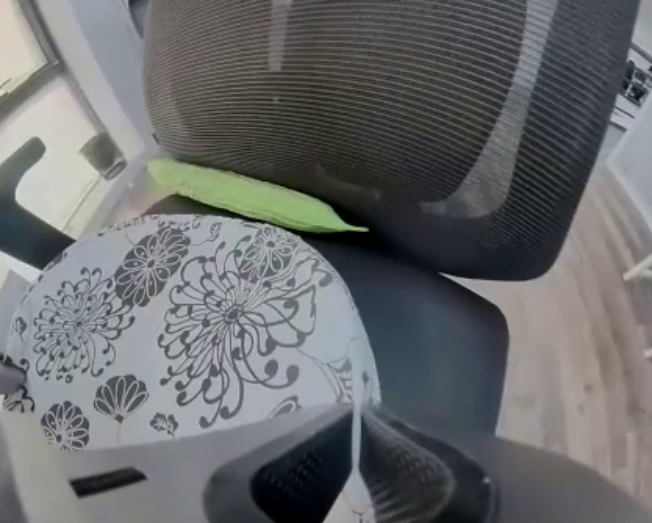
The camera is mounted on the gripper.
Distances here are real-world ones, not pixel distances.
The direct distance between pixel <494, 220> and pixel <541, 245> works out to 4.1 centimetres.
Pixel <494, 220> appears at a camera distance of 15.0 centimetres.
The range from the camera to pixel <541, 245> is 13.3 centimetres.
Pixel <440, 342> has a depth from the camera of 16.2 centimetres.
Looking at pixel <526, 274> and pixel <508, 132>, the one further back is pixel <526, 274>.
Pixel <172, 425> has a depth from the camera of 13.7 centimetres.
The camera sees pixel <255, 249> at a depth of 19.4 centimetres.
